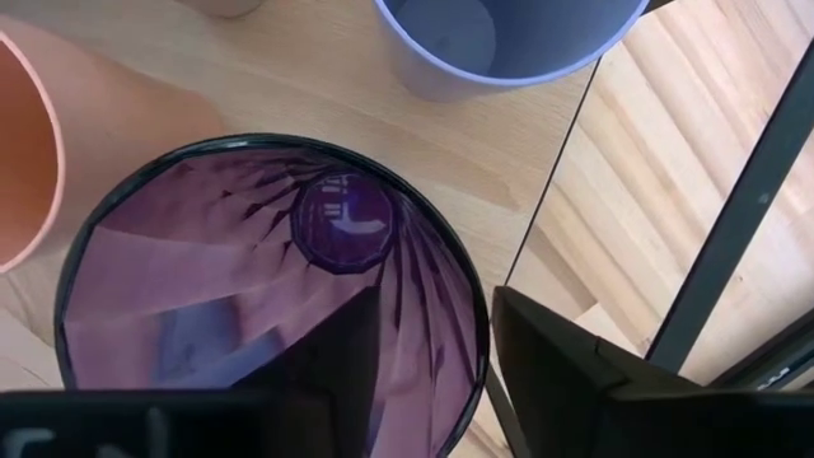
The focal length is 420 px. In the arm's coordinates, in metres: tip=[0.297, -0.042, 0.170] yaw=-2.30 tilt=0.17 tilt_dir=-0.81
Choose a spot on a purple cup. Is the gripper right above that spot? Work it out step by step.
Purple cup: pixel (473, 48)
Where the gripper would land: (415, 208)
Offset right in the image ≈ 0.029 m
Offset up in the image ≈ 0.094 m
Image right, in the arm's axes = (cos(yaw), sin(yaw)) = (cos(-2.30), sin(-2.30)) = (-0.666, -0.746)
Image up, in the arm's axes = (-sin(yaw), cos(yaw)) = (0.746, -0.666)
Move = offset right · image right + offset up · image up = 0.029 · (-0.666, -0.746) + 0.094 · (0.746, -0.666) = (0.051, -0.084) m
Goal = tip + move = (0.297, -0.042) + (0.051, -0.084) = (0.348, -0.126) m
Distance to move = √(0.051² + (-0.084)²) = 0.098 m
Lined up (within 0.02 m)? 0.098 ≥ 0.02, so no
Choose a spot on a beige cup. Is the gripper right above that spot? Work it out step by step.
Beige cup: pixel (92, 118)
Where the gripper would land: (415, 208)
Offset right in the image ≈ -0.102 m
Offset up in the image ≈ 0.048 m
Image right, in the arm's axes = (cos(yaw), sin(yaw)) = (cos(-2.30), sin(-2.30)) = (-0.666, -0.746)
Image up, in the arm's axes = (-sin(yaw), cos(yaw)) = (0.746, -0.666)
Move = offset right · image right + offset up · image up = -0.102 · (-0.666, -0.746) + 0.048 · (0.746, -0.666) = (0.104, 0.044) m
Goal = tip + move = (0.297, -0.042) + (0.104, 0.044) = (0.401, 0.002) m
Distance to move = √(0.104² + 0.044²) = 0.113 m
Lined up (within 0.02 m)? 0.113 ≥ 0.02, so no
